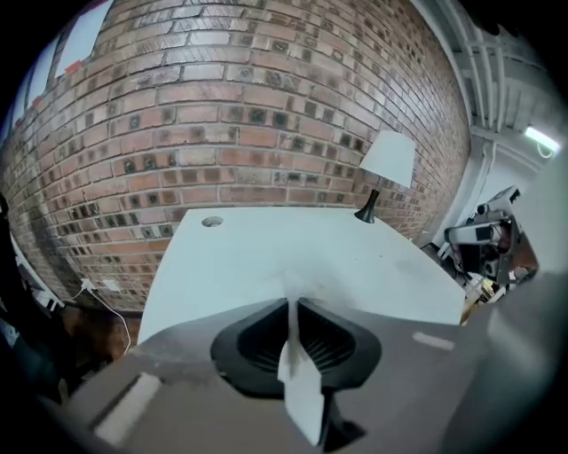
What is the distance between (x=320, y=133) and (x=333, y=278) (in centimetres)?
46.0

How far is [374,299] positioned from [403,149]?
0.480 m

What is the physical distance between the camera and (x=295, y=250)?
30.7 cm

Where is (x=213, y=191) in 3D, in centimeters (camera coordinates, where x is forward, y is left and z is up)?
(39.2, 24.4, 12.8)

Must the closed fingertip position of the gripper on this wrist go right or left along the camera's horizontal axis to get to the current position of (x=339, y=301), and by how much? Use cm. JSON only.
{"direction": "right", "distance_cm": 7.9}

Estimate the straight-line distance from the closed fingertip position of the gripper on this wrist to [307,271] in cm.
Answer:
15.3

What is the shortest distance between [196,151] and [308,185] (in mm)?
396

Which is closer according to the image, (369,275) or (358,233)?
(369,275)

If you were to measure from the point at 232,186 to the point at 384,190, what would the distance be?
79.5 cm

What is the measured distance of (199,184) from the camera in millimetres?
362

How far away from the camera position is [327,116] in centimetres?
36.8

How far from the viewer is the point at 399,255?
13.90 inches

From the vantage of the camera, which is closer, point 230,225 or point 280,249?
point 280,249

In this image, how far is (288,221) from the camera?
1.377 ft

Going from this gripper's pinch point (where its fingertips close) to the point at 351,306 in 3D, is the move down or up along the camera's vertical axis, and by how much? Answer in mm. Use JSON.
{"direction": "down", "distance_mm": 76}

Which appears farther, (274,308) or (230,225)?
(230,225)

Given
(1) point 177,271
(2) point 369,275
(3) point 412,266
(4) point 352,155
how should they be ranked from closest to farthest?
(1) point 177,271 → (2) point 369,275 → (3) point 412,266 → (4) point 352,155

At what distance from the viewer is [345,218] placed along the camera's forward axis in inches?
20.44

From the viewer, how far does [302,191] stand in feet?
1.658

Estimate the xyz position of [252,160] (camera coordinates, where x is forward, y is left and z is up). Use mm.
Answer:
(382, 113, 224)

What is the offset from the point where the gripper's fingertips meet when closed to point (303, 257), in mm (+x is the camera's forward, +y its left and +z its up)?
(182, -24, -5)

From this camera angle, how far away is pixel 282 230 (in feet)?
1.209

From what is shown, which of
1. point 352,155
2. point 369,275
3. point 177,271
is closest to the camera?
point 177,271

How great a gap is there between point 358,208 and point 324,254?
495 mm

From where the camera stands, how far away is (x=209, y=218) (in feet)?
1.177

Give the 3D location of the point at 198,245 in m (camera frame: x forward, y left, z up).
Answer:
(0.265, 0.202, -0.031)

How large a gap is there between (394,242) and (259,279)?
1.597 ft
